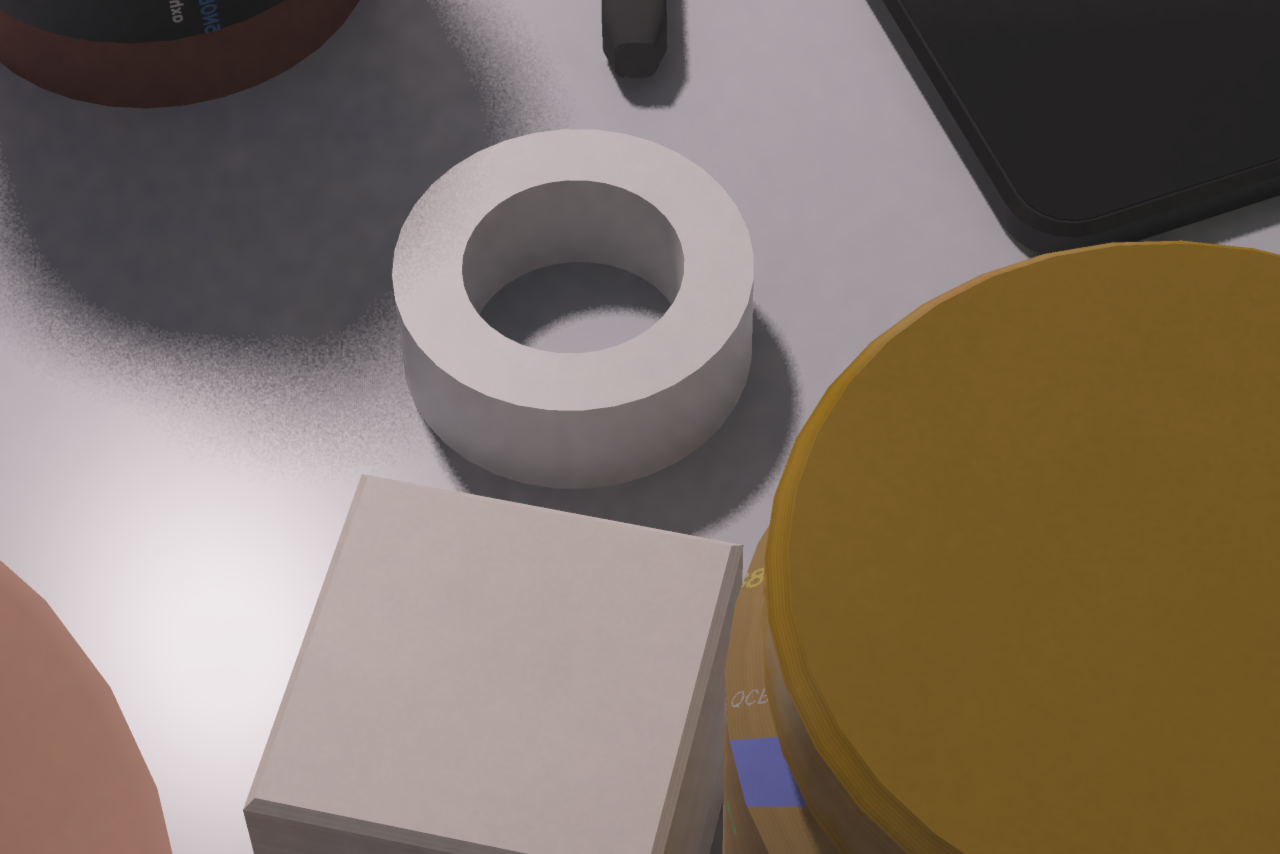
depth of pixel [854, 461]
Measure in cm. Return JSON. Answer: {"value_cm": 25.5}
Please tell me the depth of pixel [1170, 708] as seen from the camera. Measure in cm. Return JSON. Answer: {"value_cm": 24.1}
how about pixel [312, 822], is it farther than 50 cm from the camera
Return JSON. Answer: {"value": false}
how much deeper in the frame is pixel [502, 307] than pixel [1274, 513]
Measure in cm. Return JSON. Answer: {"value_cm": 19.8}
Camera-to-pixel [1078, 101] range? Measure in cm. Return JSON. Answer: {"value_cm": 46.1}
In this photo, does pixel [787, 555] lie less than 50 cm from the point the shot was taken from? Return JSON. Answer: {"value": true}
